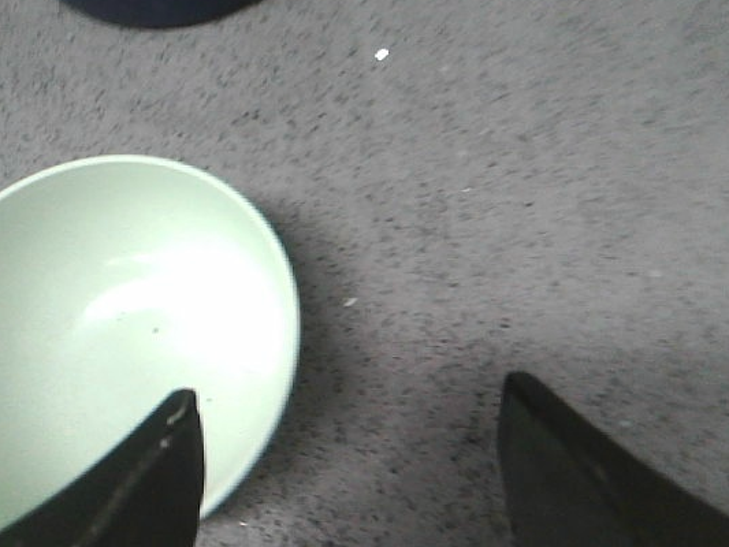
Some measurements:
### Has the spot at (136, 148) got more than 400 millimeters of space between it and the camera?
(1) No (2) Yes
(1)

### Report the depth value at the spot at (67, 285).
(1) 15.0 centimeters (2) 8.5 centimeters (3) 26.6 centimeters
(3)

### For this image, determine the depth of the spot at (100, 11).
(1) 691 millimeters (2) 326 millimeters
(2)

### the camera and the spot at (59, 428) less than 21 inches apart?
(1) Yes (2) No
(1)

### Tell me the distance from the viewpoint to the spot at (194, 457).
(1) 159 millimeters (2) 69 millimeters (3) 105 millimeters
(3)

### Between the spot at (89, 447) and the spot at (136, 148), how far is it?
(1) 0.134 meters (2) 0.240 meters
(1)

